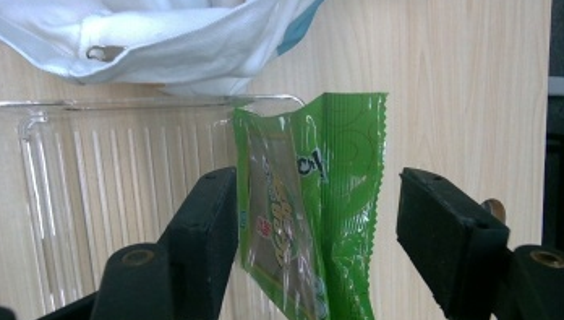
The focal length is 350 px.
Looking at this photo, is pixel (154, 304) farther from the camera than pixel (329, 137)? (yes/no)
no
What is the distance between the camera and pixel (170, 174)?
24.5 cm
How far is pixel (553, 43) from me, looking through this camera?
128.7 cm
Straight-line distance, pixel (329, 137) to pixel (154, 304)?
8.7 cm
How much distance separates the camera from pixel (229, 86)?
22.8 cm
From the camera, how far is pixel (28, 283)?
22.0 cm
